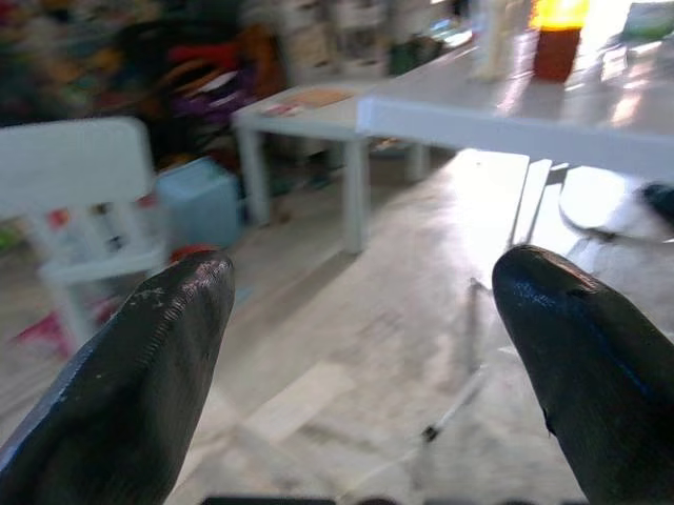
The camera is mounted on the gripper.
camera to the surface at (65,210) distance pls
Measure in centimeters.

98.1

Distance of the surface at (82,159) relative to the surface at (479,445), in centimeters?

104.7

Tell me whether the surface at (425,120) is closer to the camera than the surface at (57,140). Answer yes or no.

yes

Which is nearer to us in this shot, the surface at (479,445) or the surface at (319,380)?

surface at (479,445)

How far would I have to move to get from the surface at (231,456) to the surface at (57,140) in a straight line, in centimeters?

75.4

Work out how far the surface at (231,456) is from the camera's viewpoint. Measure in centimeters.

92.7

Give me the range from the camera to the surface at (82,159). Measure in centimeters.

90.1

